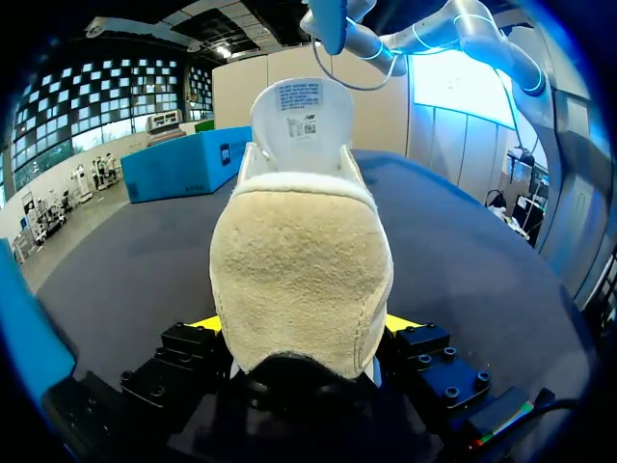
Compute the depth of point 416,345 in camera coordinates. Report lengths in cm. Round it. Around 7 cm.
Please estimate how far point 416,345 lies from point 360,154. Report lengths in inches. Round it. Roughly 33 in in a straight line.
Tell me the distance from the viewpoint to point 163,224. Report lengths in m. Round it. Roughly 0.30 m.
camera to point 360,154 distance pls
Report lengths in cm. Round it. The depth is 79 cm.
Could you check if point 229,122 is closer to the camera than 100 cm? no
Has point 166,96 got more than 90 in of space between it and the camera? yes
